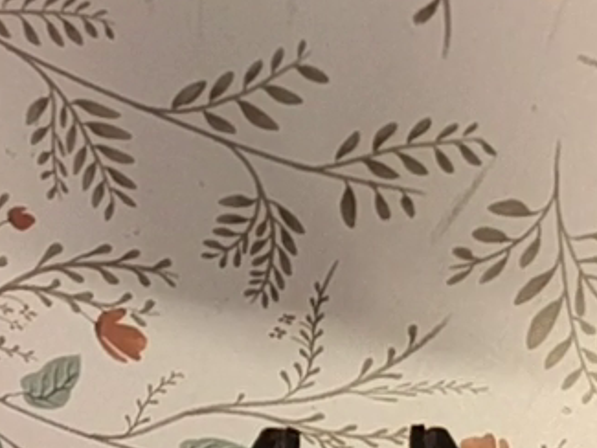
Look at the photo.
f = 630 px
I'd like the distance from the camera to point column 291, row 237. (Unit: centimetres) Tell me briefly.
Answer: The distance from the camera to point column 291, row 237 is 11.6 centimetres.
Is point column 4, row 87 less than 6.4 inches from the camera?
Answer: yep
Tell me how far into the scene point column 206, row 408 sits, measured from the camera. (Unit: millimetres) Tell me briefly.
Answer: The z-distance from the camera to point column 206, row 408 is 133 millimetres.
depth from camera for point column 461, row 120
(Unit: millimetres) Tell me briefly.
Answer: From the lens, point column 461, row 120 is about 103 millimetres away.
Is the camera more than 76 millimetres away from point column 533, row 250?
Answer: yep
